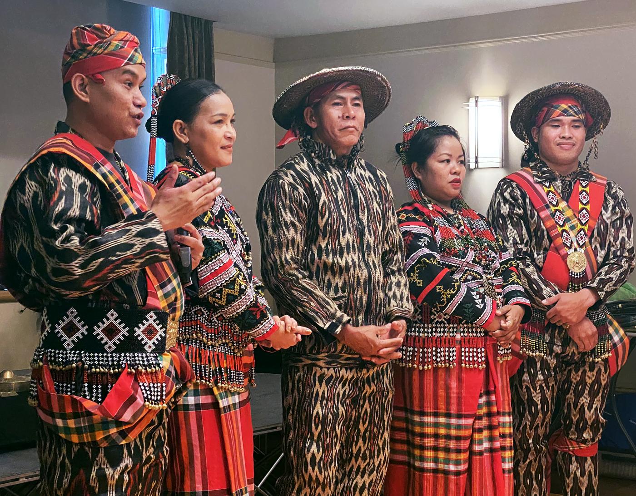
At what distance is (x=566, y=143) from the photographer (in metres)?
3.18

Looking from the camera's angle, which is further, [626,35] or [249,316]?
[626,35]

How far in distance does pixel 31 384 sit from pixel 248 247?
2.35 ft

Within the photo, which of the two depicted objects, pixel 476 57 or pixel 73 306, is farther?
pixel 476 57

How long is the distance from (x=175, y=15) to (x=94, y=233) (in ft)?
13.6

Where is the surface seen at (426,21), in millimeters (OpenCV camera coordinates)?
(768, -1602, 5504)

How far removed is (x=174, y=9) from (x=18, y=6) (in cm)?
105

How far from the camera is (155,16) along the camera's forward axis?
18.4 ft

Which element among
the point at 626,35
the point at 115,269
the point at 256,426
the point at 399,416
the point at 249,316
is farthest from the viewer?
the point at 626,35

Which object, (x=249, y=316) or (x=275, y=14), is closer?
(x=249, y=316)

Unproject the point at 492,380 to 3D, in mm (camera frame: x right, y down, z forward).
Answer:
(640, 485, 2857)

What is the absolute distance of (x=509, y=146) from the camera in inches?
205

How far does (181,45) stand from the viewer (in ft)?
18.1

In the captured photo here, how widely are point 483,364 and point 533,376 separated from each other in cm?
35

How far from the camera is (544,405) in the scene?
9.95ft

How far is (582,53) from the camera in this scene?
4902 mm

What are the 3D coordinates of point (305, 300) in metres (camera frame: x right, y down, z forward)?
(-0.04, 0.16, 2.43)

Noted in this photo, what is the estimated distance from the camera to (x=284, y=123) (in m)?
2.78

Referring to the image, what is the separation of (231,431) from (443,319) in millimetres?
1012

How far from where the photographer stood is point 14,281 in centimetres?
178

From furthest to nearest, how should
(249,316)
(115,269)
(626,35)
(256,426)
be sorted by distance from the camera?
(626,35), (256,426), (249,316), (115,269)

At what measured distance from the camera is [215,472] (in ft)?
6.79

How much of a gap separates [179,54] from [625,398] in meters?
3.67
